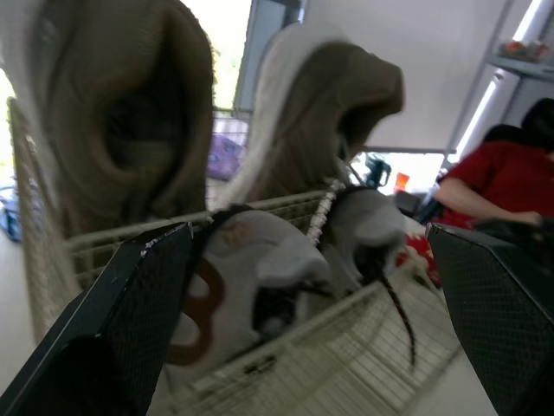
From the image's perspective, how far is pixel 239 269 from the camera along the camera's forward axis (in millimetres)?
177

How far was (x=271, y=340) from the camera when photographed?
18.5cm

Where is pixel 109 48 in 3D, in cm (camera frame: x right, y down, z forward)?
(-6.2, -5.9, 12.4)

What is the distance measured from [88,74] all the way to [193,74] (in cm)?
4.4

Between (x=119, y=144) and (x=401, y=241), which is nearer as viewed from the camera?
(x=119, y=144)

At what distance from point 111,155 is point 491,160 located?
4.171 feet

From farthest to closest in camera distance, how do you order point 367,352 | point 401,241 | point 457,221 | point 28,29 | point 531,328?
point 457,221 → point 367,352 → point 401,241 → point 28,29 → point 531,328

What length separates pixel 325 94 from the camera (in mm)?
244

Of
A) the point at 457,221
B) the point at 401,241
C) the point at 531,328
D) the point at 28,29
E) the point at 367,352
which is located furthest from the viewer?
the point at 457,221

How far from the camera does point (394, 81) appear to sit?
0.24 meters

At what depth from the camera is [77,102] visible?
135 millimetres

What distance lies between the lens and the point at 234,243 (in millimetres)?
186

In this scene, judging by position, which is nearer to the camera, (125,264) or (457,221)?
(125,264)

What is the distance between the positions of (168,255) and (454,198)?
4.035 ft

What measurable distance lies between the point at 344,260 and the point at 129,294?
199 millimetres

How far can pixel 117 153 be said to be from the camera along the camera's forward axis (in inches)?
6.24

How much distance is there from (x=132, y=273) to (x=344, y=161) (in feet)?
0.73

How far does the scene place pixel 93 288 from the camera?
65mm

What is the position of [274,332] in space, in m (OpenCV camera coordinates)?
(-0.002, 0.068, 0.186)

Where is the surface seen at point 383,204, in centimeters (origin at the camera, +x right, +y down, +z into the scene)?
(7.7, -0.3, 24.9)

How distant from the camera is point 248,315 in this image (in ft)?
0.57

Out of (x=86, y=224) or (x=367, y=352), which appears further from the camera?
(x=367, y=352)
